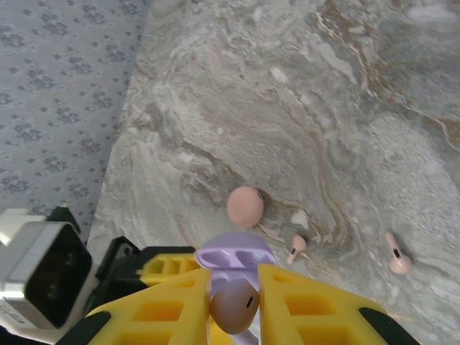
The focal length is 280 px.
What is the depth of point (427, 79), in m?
0.236
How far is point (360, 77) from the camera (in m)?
0.277
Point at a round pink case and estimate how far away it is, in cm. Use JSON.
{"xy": [244, 205], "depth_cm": 32.9}
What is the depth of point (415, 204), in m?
0.229
